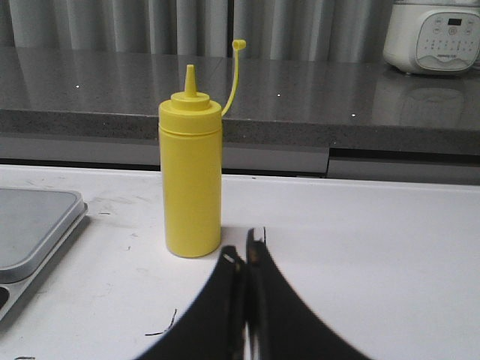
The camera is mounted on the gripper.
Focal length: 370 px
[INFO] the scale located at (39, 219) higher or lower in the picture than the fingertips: higher
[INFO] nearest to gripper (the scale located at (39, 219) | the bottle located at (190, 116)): bottle
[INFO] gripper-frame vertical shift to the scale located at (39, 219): 4.6 inches down
